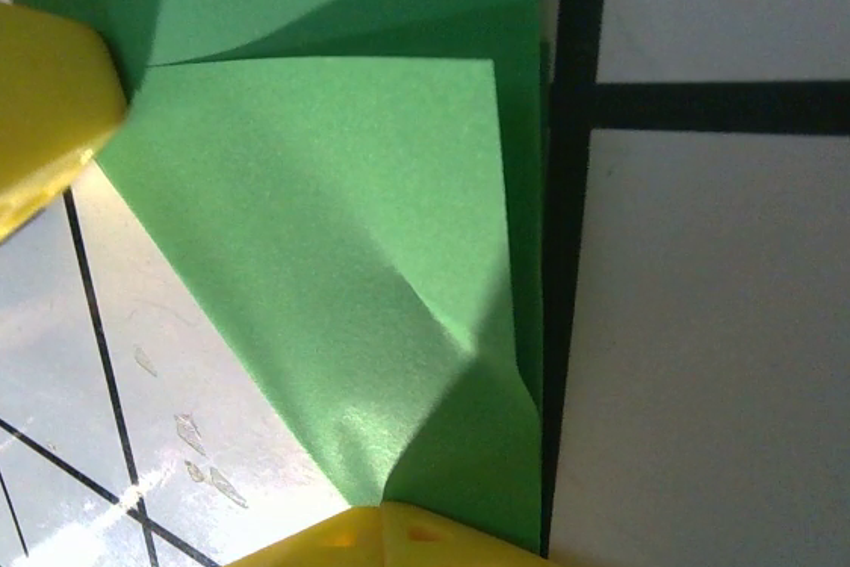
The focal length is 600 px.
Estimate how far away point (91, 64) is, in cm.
9.0
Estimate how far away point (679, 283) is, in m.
0.06
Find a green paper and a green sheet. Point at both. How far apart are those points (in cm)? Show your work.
Green paper: pixel (319, 197), depth ≈ 7.6 cm
Green sheet: pixel (344, 251), depth ≈ 7.6 cm
Difference in the image plane ≈ 0.7 cm
Depth difference = 7.6 − 7.6 = 0.0 cm
Total distance = √(difference in the image plane² + depth difference²) = √(0.7² + 0.0²) = 0.7 cm
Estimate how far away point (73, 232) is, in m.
0.12
